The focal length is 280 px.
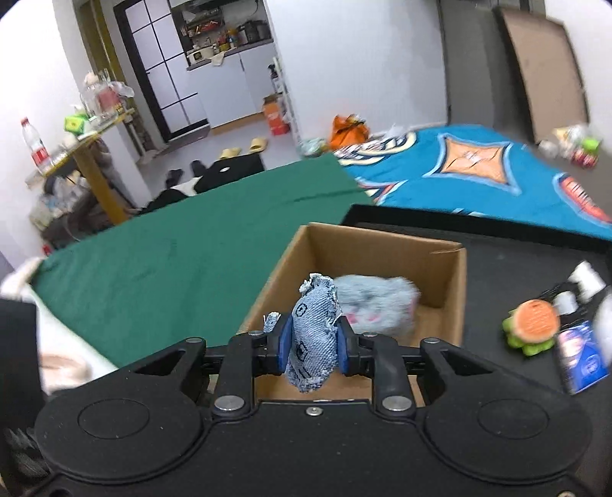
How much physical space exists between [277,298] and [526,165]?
53.9cm

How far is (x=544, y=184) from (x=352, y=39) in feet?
4.11

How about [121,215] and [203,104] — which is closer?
[121,215]

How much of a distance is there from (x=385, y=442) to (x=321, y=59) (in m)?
1.55

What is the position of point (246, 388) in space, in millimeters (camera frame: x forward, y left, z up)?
(62, 16, -33)

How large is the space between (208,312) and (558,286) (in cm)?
45.7

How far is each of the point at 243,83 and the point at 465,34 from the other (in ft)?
6.30

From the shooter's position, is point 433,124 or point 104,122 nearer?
point 104,122

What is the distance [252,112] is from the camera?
7.878ft

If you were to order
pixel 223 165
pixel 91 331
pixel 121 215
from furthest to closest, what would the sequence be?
1. pixel 223 165
2. pixel 121 215
3. pixel 91 331

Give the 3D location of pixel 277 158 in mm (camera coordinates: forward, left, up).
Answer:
(1724, 230, 590)

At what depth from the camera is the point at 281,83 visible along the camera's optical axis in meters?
1.48

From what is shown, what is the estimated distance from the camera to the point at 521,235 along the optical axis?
30.9cm

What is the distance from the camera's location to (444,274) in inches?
9.68

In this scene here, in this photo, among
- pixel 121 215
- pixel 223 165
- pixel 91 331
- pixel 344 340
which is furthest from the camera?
pixel 223 165

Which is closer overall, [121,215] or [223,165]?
[121,215]

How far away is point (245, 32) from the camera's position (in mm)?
2046

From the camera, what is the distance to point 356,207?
1.343ft

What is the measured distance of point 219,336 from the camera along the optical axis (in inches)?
13.36

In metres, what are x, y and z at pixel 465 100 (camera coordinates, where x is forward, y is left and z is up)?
(1.245, -0.829, 0.833)

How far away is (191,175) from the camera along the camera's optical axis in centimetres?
193.4

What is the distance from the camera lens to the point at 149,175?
223.7 cm

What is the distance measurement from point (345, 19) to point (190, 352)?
1570 millimetres
